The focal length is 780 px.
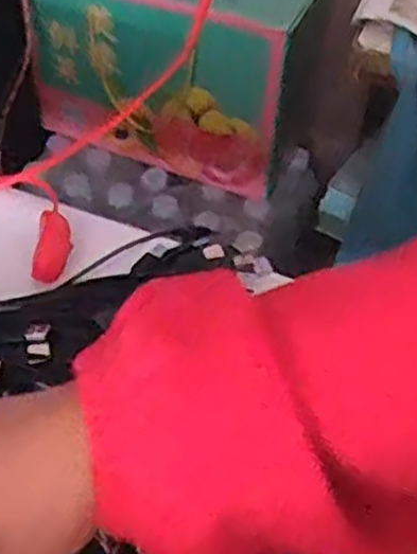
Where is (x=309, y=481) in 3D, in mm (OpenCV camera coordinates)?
(37, 75, 286)

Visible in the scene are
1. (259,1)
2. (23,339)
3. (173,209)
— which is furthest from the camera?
(173,209)

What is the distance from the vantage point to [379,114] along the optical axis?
93.2cm

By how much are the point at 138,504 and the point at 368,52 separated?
1.617 feet

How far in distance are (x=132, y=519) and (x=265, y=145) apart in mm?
672

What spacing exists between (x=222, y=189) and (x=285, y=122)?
0.128 m

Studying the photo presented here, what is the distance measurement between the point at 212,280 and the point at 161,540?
0.343 feet

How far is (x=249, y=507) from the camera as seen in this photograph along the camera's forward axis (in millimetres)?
292

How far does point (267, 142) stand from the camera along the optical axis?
2.982 feet

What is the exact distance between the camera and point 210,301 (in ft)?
1.005

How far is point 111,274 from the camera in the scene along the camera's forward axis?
50.3 cm

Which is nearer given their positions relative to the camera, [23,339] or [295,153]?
[23,339]

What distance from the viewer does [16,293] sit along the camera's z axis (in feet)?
1.594

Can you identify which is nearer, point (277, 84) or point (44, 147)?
point (277, 84)

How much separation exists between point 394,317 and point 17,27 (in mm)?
750

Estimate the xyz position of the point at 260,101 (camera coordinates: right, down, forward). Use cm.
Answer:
(5.7, -19.4, 87.0)

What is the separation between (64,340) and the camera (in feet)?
1.480

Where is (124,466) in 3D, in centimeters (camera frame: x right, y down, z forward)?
(-3.1, 6.9, 28.3)

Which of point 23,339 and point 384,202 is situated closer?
point 23,339

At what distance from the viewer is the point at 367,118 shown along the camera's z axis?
0.949 meters

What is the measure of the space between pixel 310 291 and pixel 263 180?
657 mm

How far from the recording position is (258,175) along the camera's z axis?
94.5 centimetres

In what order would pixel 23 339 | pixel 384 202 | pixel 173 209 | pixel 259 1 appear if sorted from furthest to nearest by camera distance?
pixel 173 209
pixel 259 1
pixel 384 202
pixel 23 339
